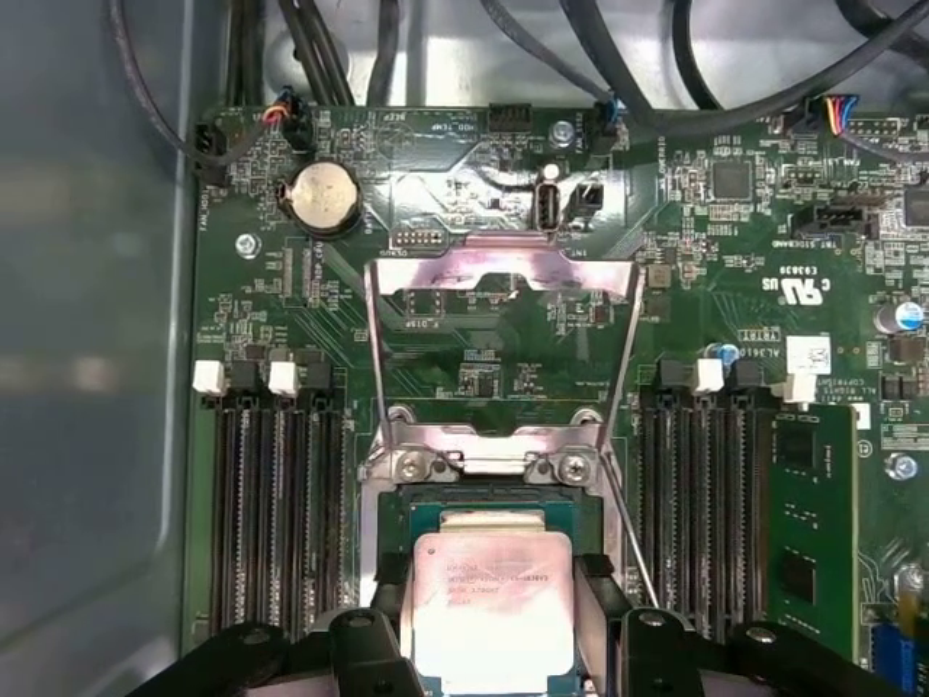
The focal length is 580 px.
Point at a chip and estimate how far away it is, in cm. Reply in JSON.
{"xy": [730, 174], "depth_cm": 17.4}
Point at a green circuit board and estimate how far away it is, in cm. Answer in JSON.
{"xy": [498, 356], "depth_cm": 17.1}
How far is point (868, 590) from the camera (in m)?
0.167
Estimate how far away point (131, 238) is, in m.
0.146
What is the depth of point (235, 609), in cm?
16.6
